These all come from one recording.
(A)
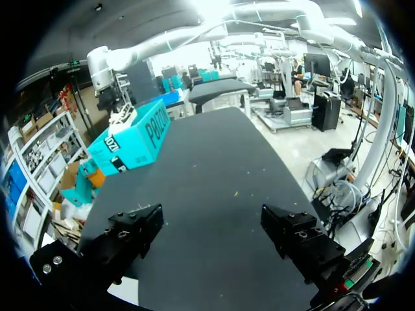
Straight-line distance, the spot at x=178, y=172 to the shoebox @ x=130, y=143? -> About 0.202 m
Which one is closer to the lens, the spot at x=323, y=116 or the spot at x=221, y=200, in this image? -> The spot at x=221, y=200
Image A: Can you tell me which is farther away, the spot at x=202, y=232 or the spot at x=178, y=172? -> The spot at x=178, y=172
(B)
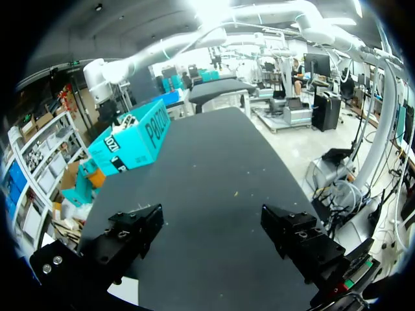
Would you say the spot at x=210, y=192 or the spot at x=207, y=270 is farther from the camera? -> The spot at x=210, y=192
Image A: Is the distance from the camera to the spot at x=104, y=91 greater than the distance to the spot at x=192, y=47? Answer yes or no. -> No
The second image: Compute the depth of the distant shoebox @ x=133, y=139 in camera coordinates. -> About 0.405 m
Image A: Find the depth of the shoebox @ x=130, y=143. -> About 0.413 m
